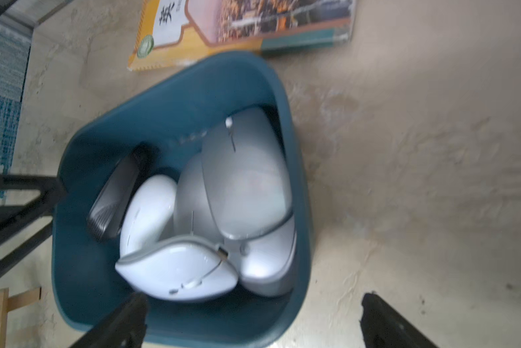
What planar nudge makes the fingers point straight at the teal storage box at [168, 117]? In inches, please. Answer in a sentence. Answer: The lateral and vertical move bringing the gripper in line with the teal storage box is 3.1 inches to the left and 1.8 inches up.
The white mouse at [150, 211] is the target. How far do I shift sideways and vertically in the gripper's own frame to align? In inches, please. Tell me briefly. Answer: It's 3.8 inches to the left and 1.0 inches down.
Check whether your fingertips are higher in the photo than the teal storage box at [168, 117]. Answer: No.
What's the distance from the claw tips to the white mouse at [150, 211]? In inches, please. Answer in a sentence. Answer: The white mouse at [150, 211] is located 5.7 inches from the end effector's fingertips.
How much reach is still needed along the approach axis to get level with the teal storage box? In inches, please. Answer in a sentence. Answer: The fingertips would come level with the teal storage box after a forward move of 5.5 inches.
